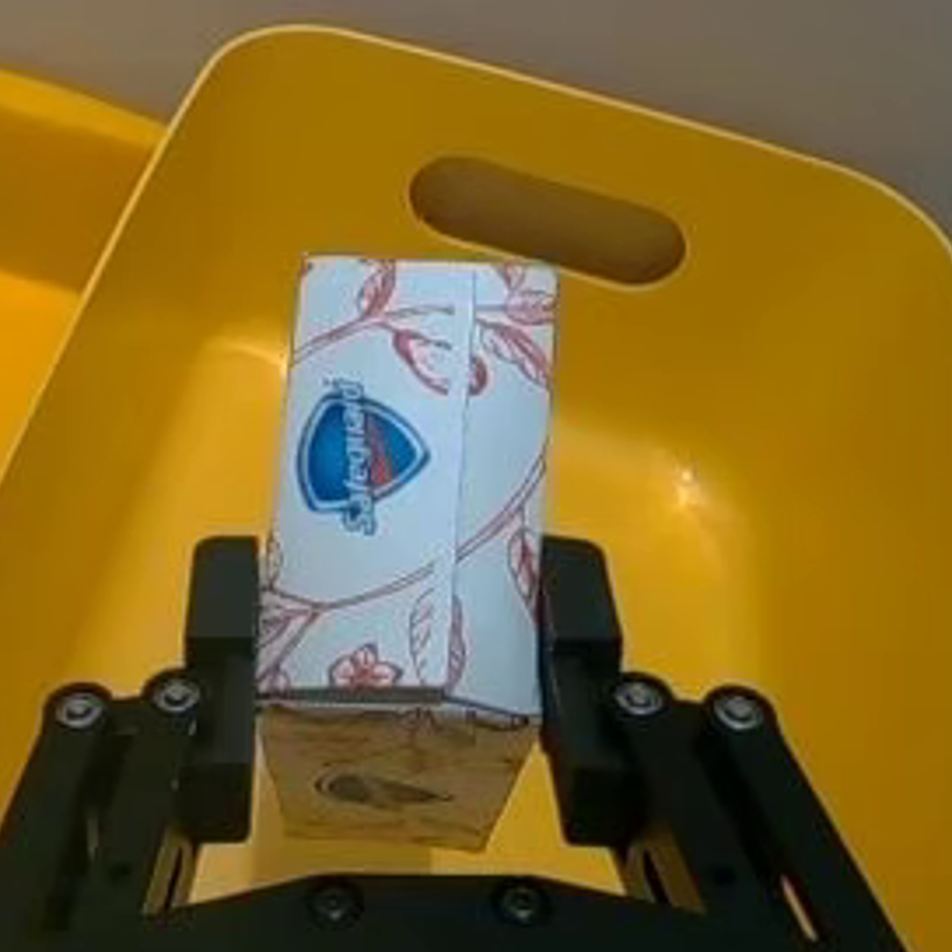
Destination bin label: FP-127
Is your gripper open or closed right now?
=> Partly open, closed around an object.
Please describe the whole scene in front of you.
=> A black two-jawed gripper has a white box with a blue shield logo and red plant drawings between its jaws. Behind and below it is a glossy yellow bin with an oval handle hole in its side. Part of another yellow surface shows at the left, and a plain greyish surface lies beyond the bin.
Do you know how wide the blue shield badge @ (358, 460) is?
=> around 0.5 inches
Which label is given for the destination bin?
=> FP-127
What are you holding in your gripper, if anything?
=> A white Safeguard box with red floral drawings.
